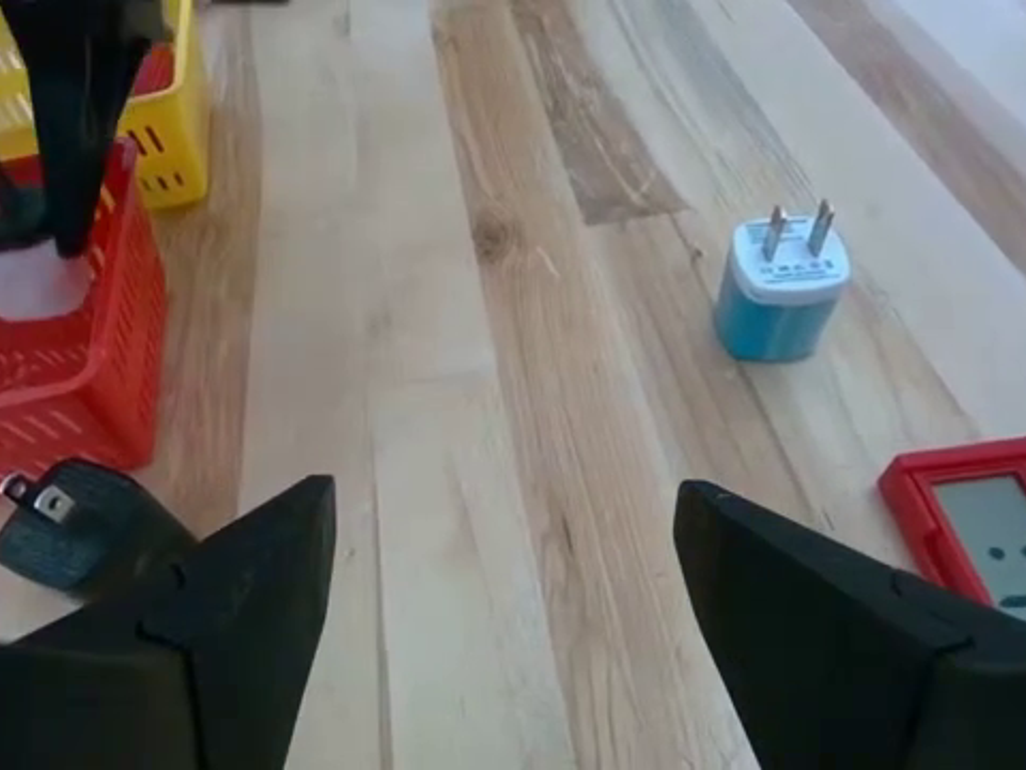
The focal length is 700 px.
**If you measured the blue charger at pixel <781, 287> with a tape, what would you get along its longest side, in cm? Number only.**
5

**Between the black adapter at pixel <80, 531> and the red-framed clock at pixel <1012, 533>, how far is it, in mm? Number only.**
230

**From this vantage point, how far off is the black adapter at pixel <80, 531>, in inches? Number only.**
7

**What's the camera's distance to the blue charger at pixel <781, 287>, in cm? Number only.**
19

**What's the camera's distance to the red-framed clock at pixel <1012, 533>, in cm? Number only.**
17

